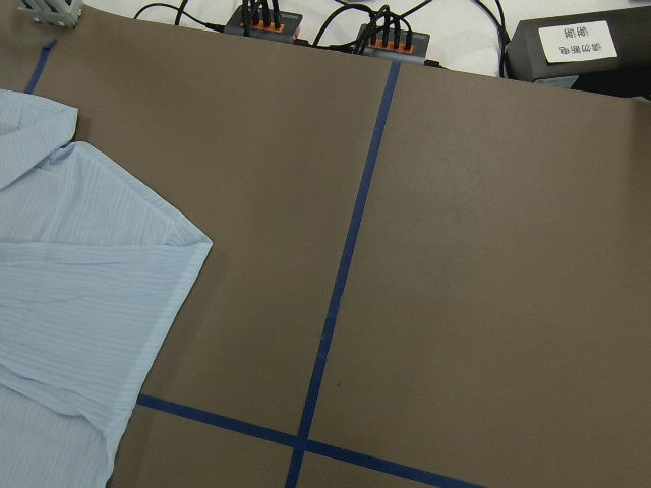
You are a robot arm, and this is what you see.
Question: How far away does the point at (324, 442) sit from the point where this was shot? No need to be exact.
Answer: about 416 millimetres

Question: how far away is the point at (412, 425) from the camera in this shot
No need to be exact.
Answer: about 415 millimetres

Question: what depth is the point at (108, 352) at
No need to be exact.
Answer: about 445 millimetres

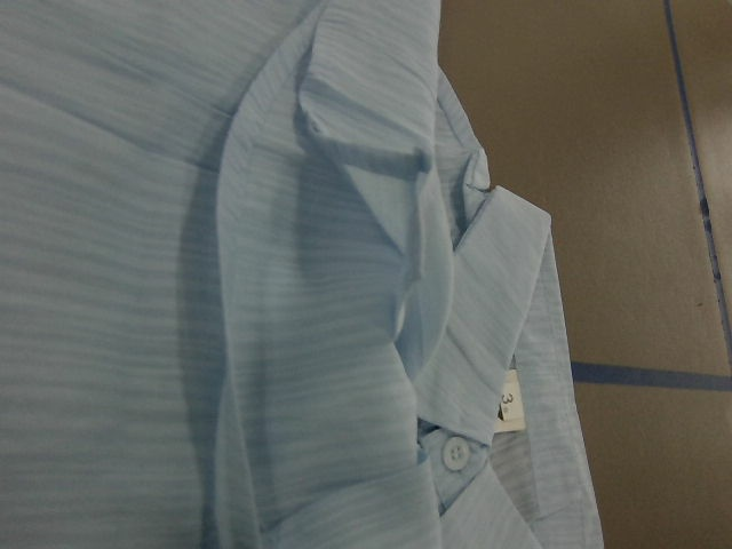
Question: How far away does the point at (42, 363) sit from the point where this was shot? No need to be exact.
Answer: about 128 millimetres

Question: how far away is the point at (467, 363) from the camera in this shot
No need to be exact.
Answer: about 211 millimetres

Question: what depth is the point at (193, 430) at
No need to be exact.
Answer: about 146 millimetres

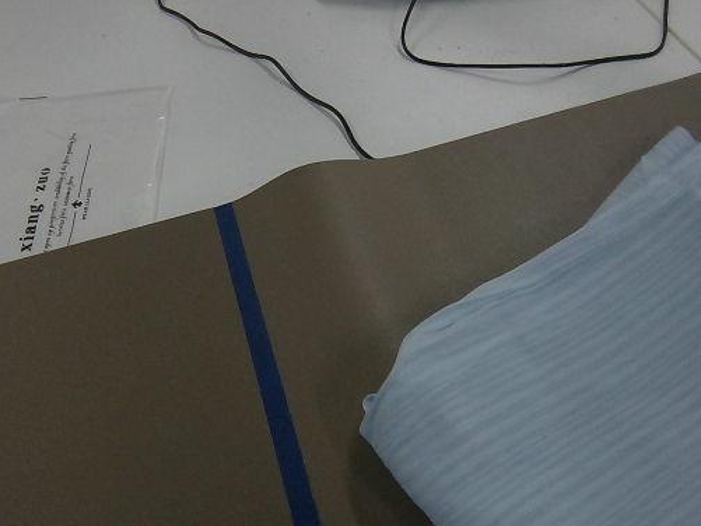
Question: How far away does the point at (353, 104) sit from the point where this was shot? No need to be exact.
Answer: about 550 millimetres

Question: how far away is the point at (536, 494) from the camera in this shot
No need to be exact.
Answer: about 232 millimetres

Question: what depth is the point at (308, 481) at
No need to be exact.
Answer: about 255 millimetres

